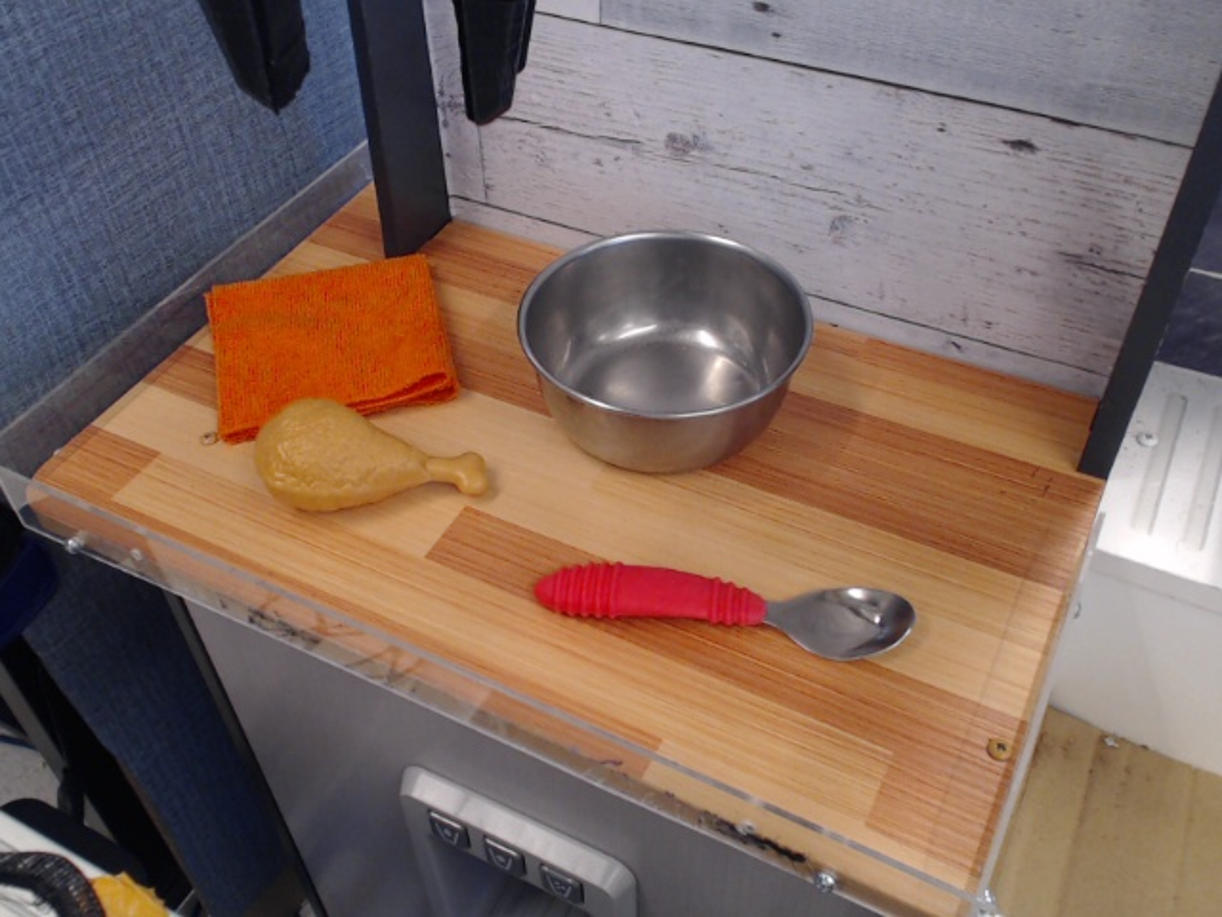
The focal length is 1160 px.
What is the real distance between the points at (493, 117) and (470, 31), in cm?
2.5
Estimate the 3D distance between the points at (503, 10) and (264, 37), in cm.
6.0
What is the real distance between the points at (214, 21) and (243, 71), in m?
0.014
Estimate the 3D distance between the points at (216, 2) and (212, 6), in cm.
0.2
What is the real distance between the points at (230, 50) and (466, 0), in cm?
6.1
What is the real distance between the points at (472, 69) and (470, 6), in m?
0.017
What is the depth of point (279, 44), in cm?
29.0
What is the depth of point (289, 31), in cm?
29.6
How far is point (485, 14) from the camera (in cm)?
26.6
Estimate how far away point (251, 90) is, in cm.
28.9
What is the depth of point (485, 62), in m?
0.276
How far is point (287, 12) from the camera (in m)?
0.293
